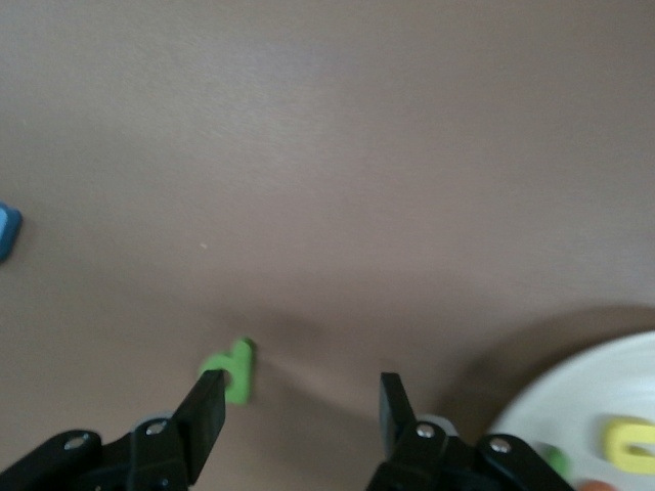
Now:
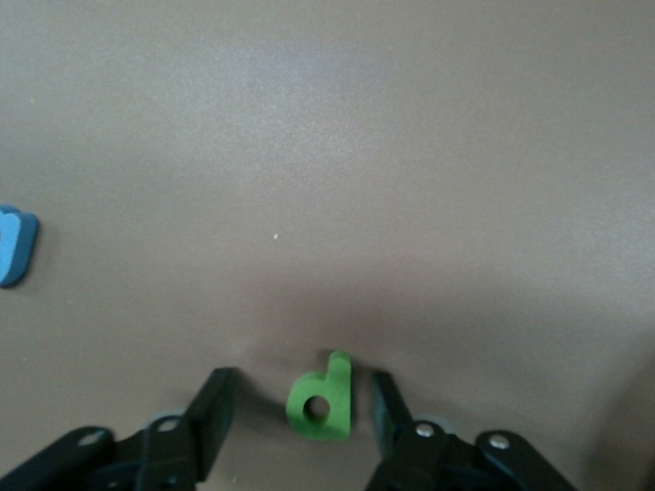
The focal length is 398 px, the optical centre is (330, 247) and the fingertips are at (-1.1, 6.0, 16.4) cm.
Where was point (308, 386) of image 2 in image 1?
[218, 361]
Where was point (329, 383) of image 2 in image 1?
[233, 359]
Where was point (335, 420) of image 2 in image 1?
[235, 388]
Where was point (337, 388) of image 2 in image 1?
[239, 363]
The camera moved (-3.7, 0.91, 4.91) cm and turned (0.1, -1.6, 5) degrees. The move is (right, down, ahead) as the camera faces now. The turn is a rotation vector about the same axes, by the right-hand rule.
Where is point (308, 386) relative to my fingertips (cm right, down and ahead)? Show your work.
In image 1: (218, 361)
Lens distortion: small
Without the rotation = (218, 361) rotated by (-0.1, 1.6, -5) degrees = (240, 370)
Shift in x = 240 - 308 = -68 px
Pixels from centre = 240 - 330 = -90 px
Depth = (focal length * move right - pixels from centre * move ahead) / shift = (398 * (-3.7) - (-90) * 4.91) / (-68) = (-1472.6 - (-441.9)) / (-68) = -1030.7 / (-68) = 15.2 cm
Right of the camera = (x - centre x) * depth / focal length = (308 - 330) * 15.2 / 398 = -0.8 cm
Down from the camera = (y - centre y) * depth / focal length = (386 - 247) * 15.2 / 398 = 5.3 cm
From the fingertips = (right, down, depth) - fingertips = (-0.8, 5.3, 15.2) - (-1.1, 6.0, 16.4) = (0.3, -0.7, -1.2) cm
Between the fingers? yes
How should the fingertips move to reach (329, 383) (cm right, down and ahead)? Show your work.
In image 1: (233, 359)
Lens distortion: small
Without the rotation = (233, 359) rotated by (-0.1, 1.6, -5) degrees = (255, 367)
Shift in x = 255 - 329 = -74 px
Pixels from centre = 255 - 330 = -75 px
Depth = (focal length * move right - pixels from centre * move ahead) / shift = (398 * (-3.7) - (-75) * 4.91) / (-74) = (-1472.6 - (-368.25)) / (-74) = -1104.35 / (-74) = 14.9 cm
Right of the camera = (x - centre x) * depth / focal length = (329 - 330) * 14.9 / 398 = 0.0 cm
Down from the camera = (y - centre y) * depth / focal length = (383 - 247) * 14.9 / 398 = 5.1 cm
From the fingertips = (right, down, depth) - fingertips = (0.0, 5.1, 14.9) - (-1.1, 6.0, 16.4) = (1.1, -0.9, -1.5) cm
Between the fingers? maybe
